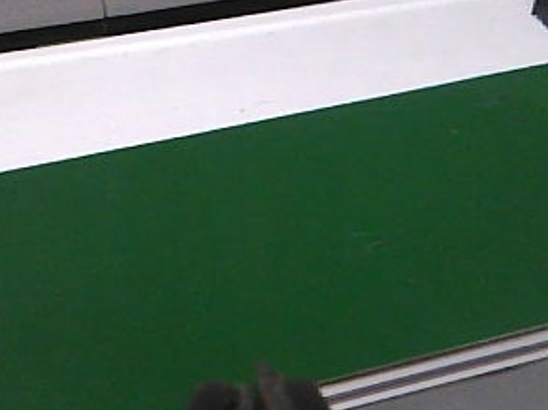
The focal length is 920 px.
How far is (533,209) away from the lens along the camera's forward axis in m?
0.407

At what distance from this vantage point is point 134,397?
13.27 inches

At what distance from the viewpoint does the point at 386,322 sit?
1.191ft

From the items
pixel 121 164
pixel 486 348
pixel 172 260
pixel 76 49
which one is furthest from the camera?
pixel 76 49

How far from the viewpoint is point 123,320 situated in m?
0.362

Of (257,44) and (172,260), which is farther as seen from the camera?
(257,44)

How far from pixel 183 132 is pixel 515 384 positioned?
24.8cm

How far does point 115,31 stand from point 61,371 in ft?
1.068

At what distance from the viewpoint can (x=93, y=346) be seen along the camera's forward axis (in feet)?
1.157

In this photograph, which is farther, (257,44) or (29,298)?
(257,44)

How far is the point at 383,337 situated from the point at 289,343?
0.120 feet

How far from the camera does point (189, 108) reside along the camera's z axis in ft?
1.816

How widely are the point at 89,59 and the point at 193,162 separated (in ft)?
0.632

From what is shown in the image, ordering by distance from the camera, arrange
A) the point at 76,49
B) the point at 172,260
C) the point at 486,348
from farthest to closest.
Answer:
the point at 76,49
the point at 172,260
the point at 486,348

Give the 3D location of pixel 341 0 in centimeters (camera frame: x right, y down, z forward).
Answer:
(4.6, -13.8, 63.3)

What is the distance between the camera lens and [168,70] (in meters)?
0.578

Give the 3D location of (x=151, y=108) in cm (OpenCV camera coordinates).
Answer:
(-7.3, -5.8, 55.3)

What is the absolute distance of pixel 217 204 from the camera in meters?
0.406

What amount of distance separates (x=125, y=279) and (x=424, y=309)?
12.2cm

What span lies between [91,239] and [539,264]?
0.615 feet

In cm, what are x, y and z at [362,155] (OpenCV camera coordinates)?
(4.1, -2.3, 42.9)

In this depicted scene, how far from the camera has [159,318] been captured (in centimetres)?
36.3
